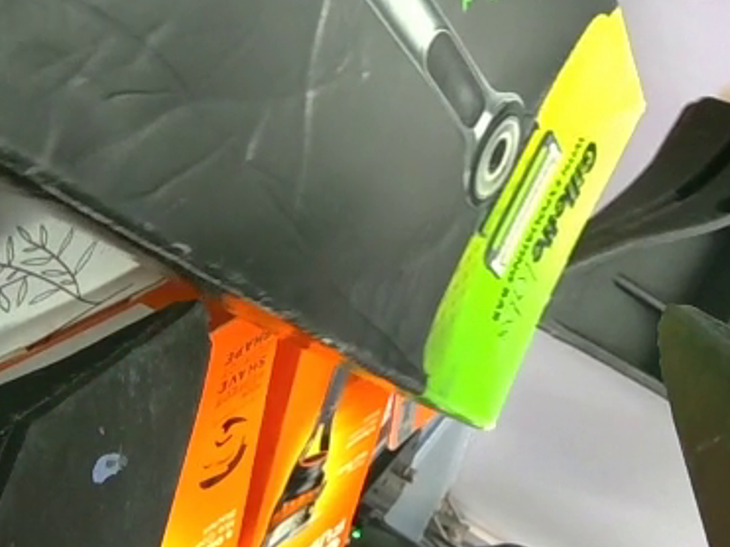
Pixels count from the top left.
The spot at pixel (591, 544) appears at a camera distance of 74.9 cm.
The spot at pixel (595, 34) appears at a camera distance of 16.9 cm.
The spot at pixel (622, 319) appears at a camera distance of 23.3 cm.
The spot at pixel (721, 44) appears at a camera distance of 50.3 cm.
